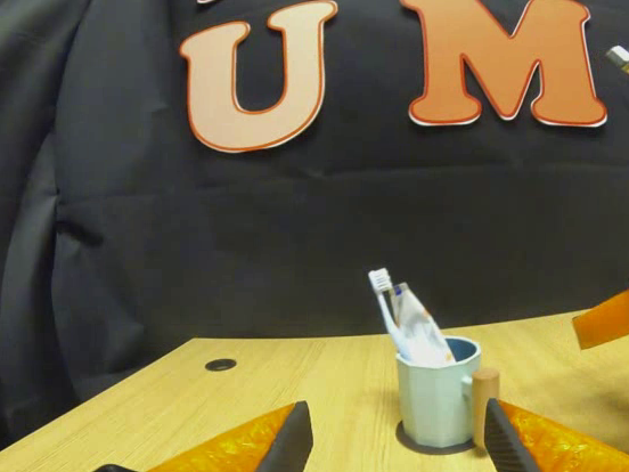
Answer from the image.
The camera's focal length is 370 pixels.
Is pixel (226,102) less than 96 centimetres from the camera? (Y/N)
Y
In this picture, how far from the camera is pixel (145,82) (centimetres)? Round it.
roughly 67 centimetres
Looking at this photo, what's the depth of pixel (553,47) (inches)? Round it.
roughly 20 inches
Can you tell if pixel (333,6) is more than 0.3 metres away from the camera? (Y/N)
Y
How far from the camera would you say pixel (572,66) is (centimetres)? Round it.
roughly 50 centimetres
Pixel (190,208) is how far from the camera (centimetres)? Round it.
roughly 69 centimetres
